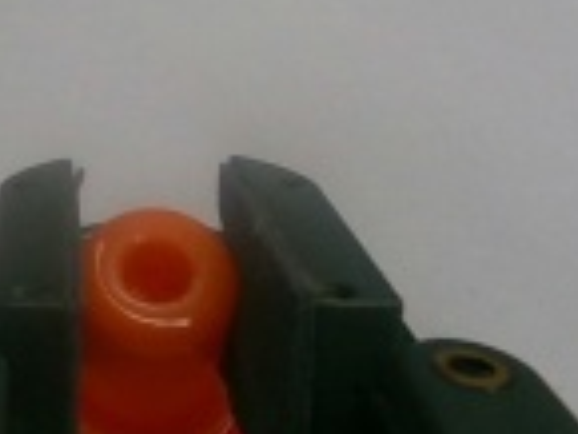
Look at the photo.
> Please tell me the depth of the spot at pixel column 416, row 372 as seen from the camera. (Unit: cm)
7.5 cm
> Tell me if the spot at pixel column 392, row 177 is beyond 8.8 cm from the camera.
yes
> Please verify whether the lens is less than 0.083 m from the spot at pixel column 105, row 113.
no
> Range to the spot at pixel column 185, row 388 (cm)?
9.6 cm
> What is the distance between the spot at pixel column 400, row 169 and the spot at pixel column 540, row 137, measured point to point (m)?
0.030 m
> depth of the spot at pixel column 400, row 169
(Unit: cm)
17.9 cm
